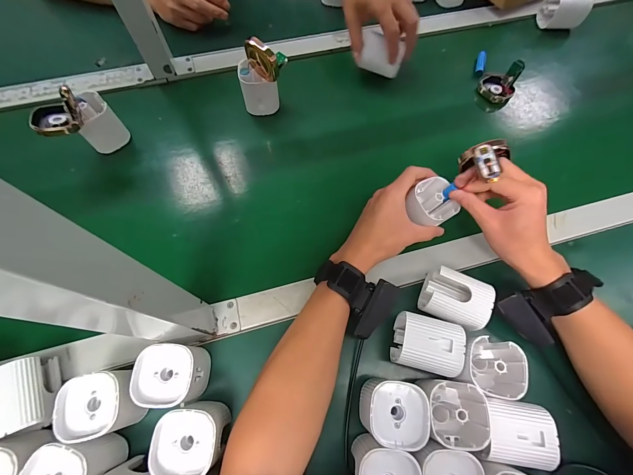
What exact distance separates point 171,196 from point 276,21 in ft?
1.346

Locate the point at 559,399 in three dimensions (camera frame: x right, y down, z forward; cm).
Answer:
(27.7, 18.5, 34.2)

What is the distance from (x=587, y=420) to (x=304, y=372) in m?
0.318

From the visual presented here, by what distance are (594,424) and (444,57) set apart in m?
0.606

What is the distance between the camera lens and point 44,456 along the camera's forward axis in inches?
10.36

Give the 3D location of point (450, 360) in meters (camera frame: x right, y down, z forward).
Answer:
(0.135, 0.124, 0.304)

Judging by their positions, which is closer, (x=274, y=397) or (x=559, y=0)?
(x=274, y=397)

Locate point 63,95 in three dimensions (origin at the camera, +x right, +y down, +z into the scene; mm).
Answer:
(-308, -172, 368)

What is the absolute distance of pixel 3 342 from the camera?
1.153 ft

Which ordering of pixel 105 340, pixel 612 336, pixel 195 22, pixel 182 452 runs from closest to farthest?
pixel 182 452 < pixel 612 336 < pixel 105 340 < pixel 195 22

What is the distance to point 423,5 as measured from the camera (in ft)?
2.054

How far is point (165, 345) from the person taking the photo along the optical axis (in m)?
0.295

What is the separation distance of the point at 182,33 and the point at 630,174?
994 millimetres

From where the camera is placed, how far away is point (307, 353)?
29.1 cm

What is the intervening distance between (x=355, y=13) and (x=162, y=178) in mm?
399

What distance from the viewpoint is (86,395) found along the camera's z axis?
0.280m

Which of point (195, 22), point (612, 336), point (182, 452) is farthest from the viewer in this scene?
point (195, 22)

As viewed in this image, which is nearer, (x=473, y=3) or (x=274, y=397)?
(x=274, y=397)

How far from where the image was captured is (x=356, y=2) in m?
0.464

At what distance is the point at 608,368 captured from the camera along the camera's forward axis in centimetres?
30.1

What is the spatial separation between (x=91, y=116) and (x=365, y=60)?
41.7 cm

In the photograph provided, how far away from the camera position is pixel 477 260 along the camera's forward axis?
403mm
